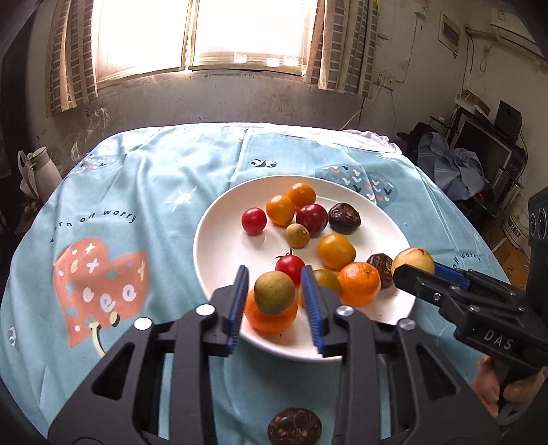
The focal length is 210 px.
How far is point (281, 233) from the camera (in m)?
0.261
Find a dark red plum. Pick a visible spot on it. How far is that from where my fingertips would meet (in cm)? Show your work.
Where the fingertips would meet: at (273, 272), depth ≈ 13.1 cm
Dark red plum: at (312, 219), depth ≈ 24.6 cm
Forward = object depth − fingertip depth = 24.6 − 13.1 = 11.5 cm
Right of the fingertips ≈ 4.6 cm
Down from the fingertips ≈ -3.3 cm
Straight-line distance = √(forward² + right² + down²) = √(11.5² + 4.6² + (-3.3)²) = 12.8 cm
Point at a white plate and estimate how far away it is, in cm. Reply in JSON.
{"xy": [219, 260], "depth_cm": 21.1}
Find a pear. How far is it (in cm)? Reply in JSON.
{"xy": [413, 261], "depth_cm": 13.0}
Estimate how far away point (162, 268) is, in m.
0.178
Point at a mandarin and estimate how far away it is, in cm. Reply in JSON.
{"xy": [270, 320], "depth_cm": 15.1}
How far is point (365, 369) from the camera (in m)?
0.047
